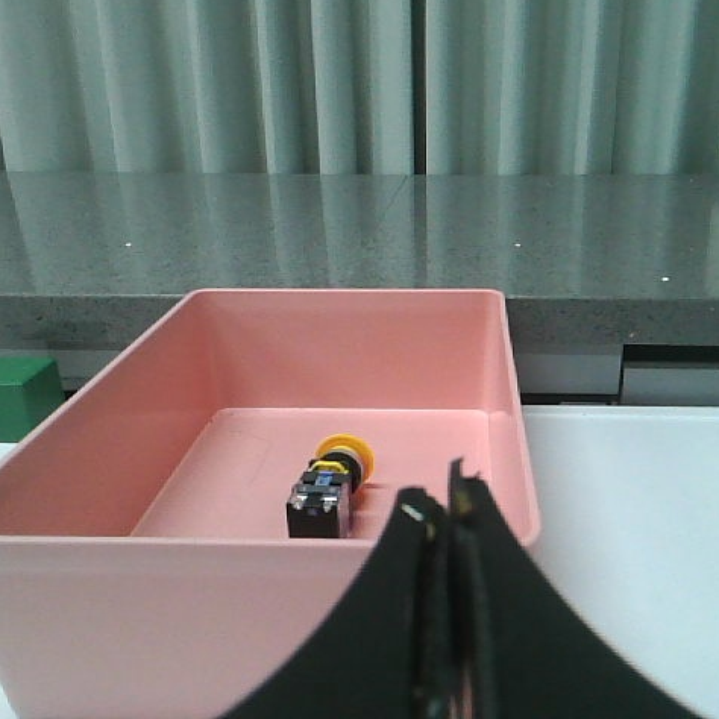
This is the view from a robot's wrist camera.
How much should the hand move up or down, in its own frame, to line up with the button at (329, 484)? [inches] down: 6.2 inches
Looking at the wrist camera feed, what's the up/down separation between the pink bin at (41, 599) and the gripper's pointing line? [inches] down: 5.1 inches
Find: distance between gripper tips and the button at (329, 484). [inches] approximately 12.6 inches
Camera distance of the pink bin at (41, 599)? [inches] approximately 11.6 inches
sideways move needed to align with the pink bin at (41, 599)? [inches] left: 6.1 inches
